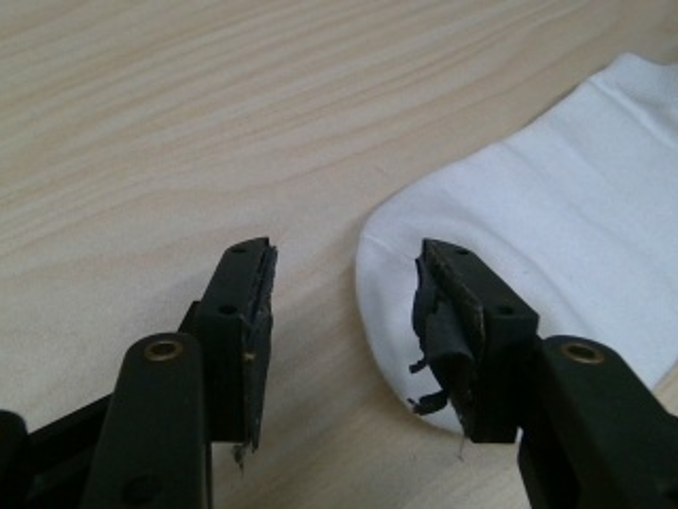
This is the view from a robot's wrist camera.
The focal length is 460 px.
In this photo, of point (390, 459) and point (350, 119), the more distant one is point (350, 119).
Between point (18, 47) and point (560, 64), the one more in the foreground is point (18, 47).
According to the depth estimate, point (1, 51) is 141 mm from the camera.
